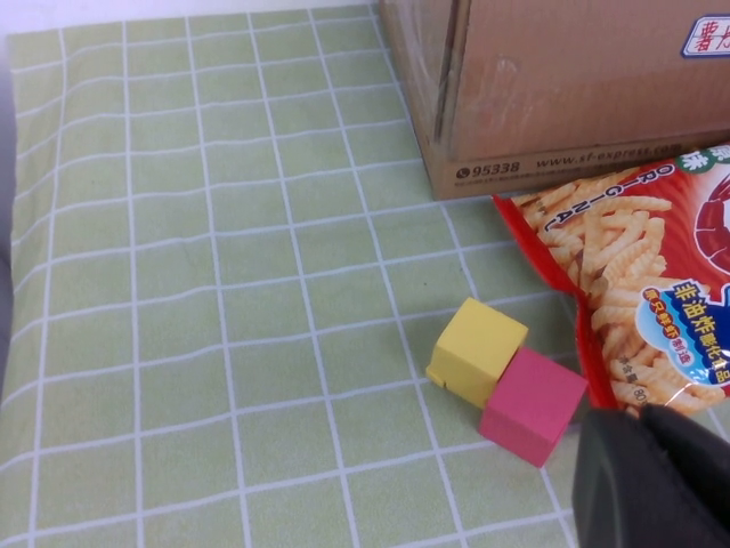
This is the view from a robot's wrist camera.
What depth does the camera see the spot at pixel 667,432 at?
10.0 cm
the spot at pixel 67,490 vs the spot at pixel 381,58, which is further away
the spot at pixel 381,58
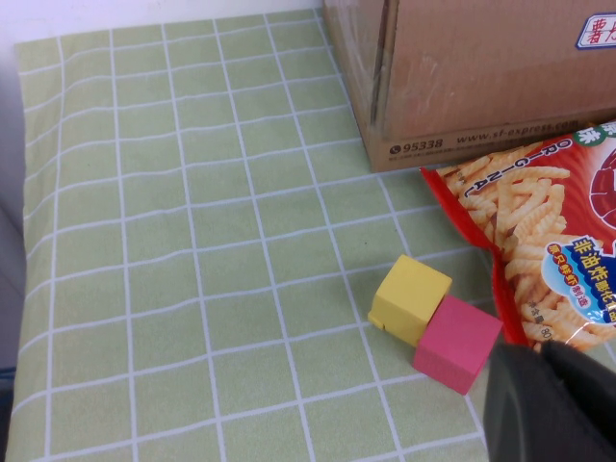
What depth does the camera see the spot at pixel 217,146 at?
46.8 cm
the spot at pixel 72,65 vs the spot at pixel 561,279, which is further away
the spot at pixel 72,65
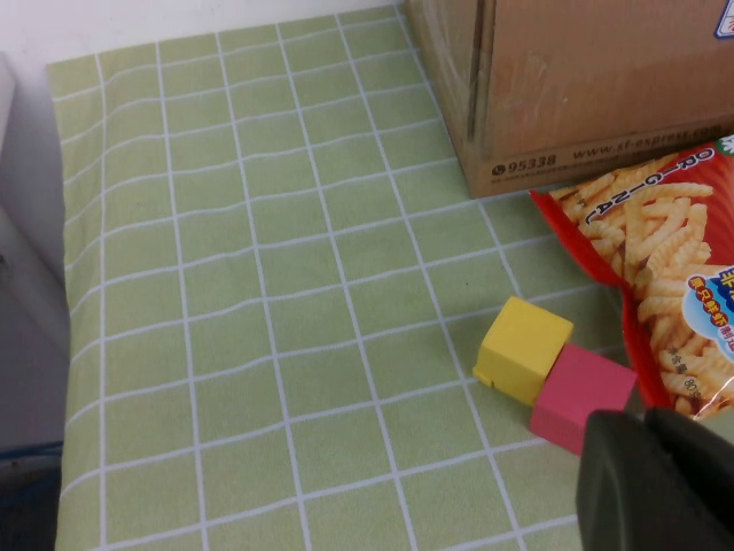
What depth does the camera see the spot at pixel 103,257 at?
44.1 cm
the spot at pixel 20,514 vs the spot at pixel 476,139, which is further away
the spot at pixel 20,514
